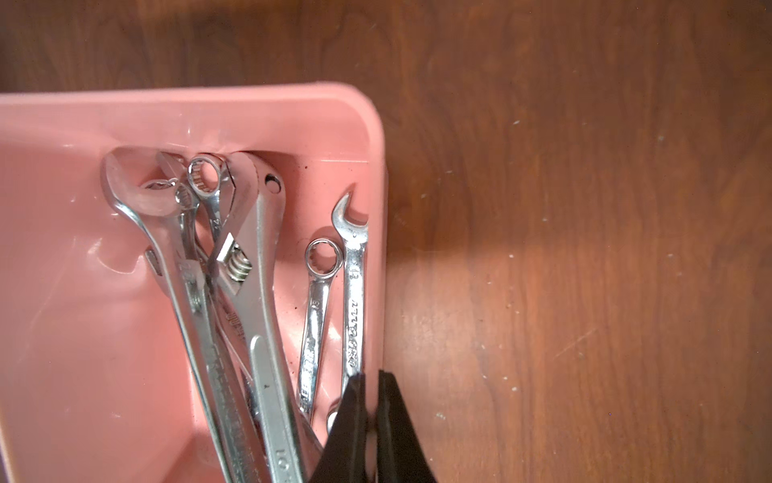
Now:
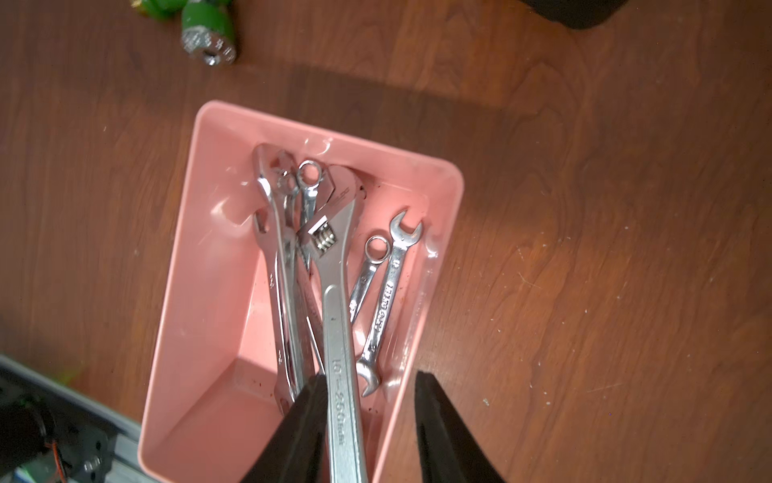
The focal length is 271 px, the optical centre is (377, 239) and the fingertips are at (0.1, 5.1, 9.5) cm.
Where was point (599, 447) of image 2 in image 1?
[601, 418]
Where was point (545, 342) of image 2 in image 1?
[478, 316]
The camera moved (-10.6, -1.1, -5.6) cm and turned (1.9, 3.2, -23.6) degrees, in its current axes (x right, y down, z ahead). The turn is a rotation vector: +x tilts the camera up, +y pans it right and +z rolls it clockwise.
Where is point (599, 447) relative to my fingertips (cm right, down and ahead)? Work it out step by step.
In image 1: (601, 418)
Lens distortion: small
Without the rotation = (601, 418) rotated by (-1.9, -3.2, 23.6) degrees = (493, 496)
Disparity in x = 493 - 599 = -106 px
Pixels from centre = 493 - 377 = 116 px
Depth = (focal length * move right - pixels from centre * move ahead) / disparity = (271 * (-10.6) - 116 * (-5.6)) / (-106) = (-2872.6 - (-649.6)) / (-106) = -2223 / (-106) = 21.0 cm
Right of the camera ~ 17.4 cm
Down from the camera ~ 15.2 cm
Offset = (right, down, depth) - fingertips = (17.4, 15.2, 21.0) - (0.1, 5.1, 9.5) = (17.3, 10.1, 11.5) cm
If I closed now, would that point be between the fingertips? no
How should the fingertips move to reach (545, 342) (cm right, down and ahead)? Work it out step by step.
In image 1: (478, 316)
Lens distortion: small
Without the rotation = (478, 316) rotated by (-1.9, -3.2, 23.6) degrees = (422, 355)
Disparity in x = 422 - 545 = -123 px
Pixels from centre = 422 - 377 = 45 px
Depth = (focal length * move right - pixels from centre * move ahead) / disparity = (271 * (-10.6) - 45 * (-5.6)) / (-123) = (-2872.6 - (-252)) / (-123) = -2620.6 / (-123) = 21.3 cm
Right of the camera ~ 13.3 cm
Down from the camera ~ 7.6 cm
Offset = (right, down, depth) - fingertips = (13.3, 7.6, 21.3) - (0.1, 5.1, 9.5) = (13.2, 2.5, 11.8) cm
If I closed now, would that point be between the fingertips? no
